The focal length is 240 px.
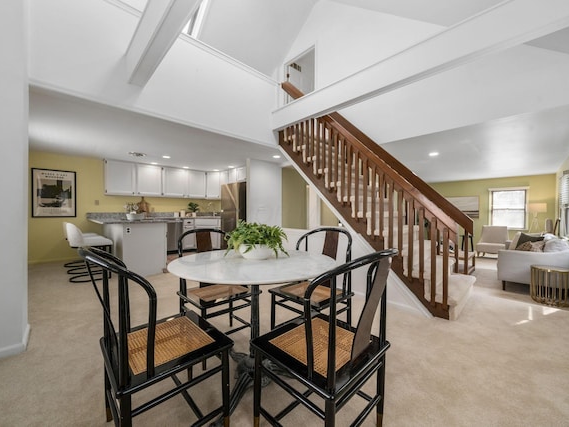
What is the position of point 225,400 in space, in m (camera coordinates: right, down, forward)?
(-0.26, 0.83, 1.08)

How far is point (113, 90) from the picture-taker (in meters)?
2.38

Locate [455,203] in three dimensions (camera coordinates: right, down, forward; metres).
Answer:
(5.32, -0.31, 7.55)

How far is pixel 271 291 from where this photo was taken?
1.80 meters

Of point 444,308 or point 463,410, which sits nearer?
point 463,410

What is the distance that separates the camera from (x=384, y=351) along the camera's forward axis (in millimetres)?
1085

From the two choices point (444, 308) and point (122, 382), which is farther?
point (444, 308)

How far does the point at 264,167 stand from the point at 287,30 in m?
2.82

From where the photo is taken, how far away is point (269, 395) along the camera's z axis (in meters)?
1.36

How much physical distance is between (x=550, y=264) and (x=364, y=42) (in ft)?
14.2

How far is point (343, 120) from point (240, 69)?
1670 mm

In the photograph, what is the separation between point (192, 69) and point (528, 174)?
834 centimetres

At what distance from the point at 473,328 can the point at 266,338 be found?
6.88 feet

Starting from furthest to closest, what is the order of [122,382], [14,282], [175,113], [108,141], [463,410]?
[108,141] > [175,113] > [14,282] > [463,410] > [122,382]

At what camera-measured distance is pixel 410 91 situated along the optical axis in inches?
124

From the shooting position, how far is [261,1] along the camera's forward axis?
4.68 metres

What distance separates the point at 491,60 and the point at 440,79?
18.2 inches

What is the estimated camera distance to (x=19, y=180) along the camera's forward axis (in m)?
1.73

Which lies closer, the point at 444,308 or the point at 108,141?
the point at 444,308

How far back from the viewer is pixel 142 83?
242cm

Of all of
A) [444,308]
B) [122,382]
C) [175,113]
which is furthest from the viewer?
[175,113]

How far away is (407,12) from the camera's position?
2.61m

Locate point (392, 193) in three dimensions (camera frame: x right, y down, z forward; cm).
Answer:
(113, -21, 254)
